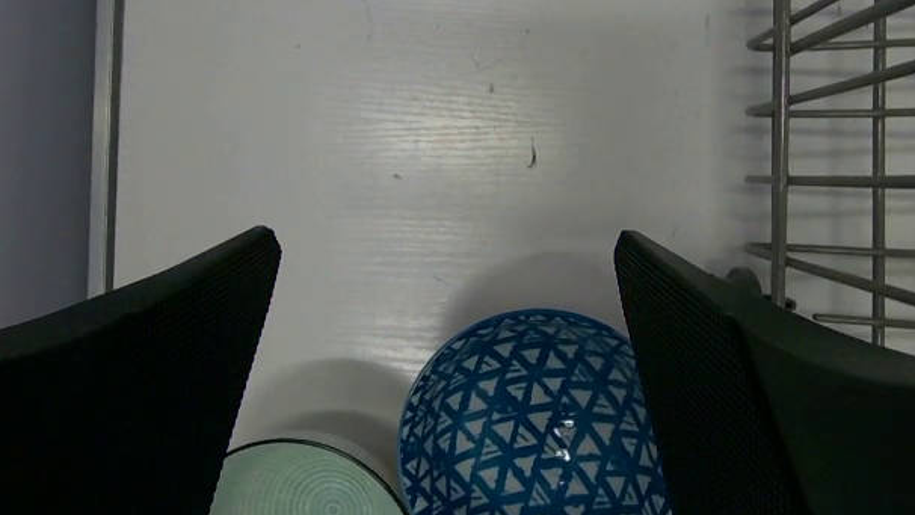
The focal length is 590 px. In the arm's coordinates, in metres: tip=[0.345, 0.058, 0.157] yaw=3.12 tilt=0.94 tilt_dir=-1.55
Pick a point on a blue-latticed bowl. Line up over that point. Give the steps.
Blue-latticed bowl: pixel (524, 431)
Where the gripper would land: (477, 225)
Offset right in the picture: about 0.025 m
Offset up in the picture: about -0.098 m
Picture right, in the arm's axes = (cos(yaw), sin(yaw)) = (cos(3.12), sin(3.12)) = (-1.000, 0.022)
Picture up, in the arm's axes = (-sin(yaw), cos(yaw)) = (-0.022, -1.000)
Move = offset right * picture right + offset up * picture up = 0.025 * (-1.000, 0.022) + (-0.098) * (-0.022, -1.000) = (-0.023, 0.099) m
Target = tip + move = (0.345, 0.058) + (-0.023, 0.099) = (0.322, 0.157) m
Distance to move = sqrt((-0.023)^2 + 0.099^2) = 0.102 m
Lined up already (within 0.02 m)? 0.102 >= 0.02, so no
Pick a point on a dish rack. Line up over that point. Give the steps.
Dish rack: pixel (897, 55)
Where the gripper would land: (477, 225)
Offset right in the picture: about 0.203 m
Offset up in the picture: about 0.084 m
Picture right, in the arm's axes = (cos(yaw), sin(yaw)) = (cos(3.12), sin(3.12)) = (-1.000, 0.022)
Picture up, in the arm's axes = (-sin(yaw), cos(yaw)) = (-0.022, -1.000)
Move = offset right * picture right + offset up * picture up = 0.203 * (-1.000, 0.022) + 0.084 * (-0.022, -1.000) = (-0.205, -0.080) m
Target = tip + move = (0.345, 0.058) + (-0.205, -0.080) = (0.140, -0.022) m
Distance to move = sqrt((-0.205)^2 + (-0.080)^2) = 0.220 m
Lined up already (within 0.02 m)? 0.220 >= 0.02, so no
